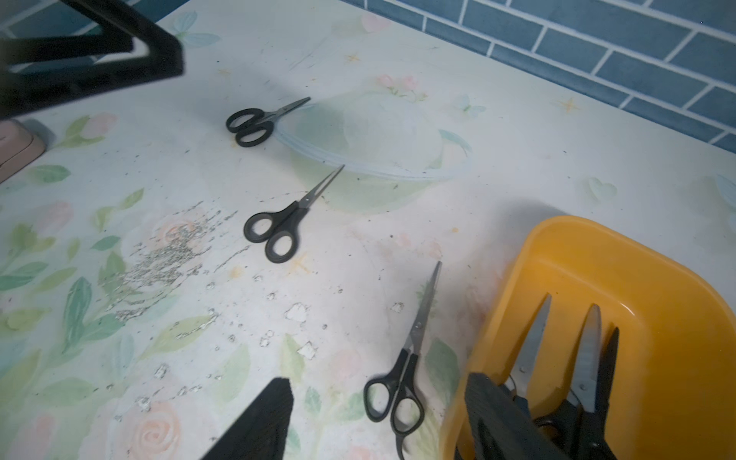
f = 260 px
Query: Is the large black-handled scissors near (262, 120) at a distance of less than 600 millimetres from the tips of the gripper fingers?
Result: yes
Query: Looking down the gripper's axis, how far ahead of the tips is the shallow yellow-orange plastic storage box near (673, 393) in mm? Just the number.
Result: 78
Query: In its own camera frame, must the tool tip rise or drop to point straight at the shallow yellow-orange plastic storage box?
Result: down
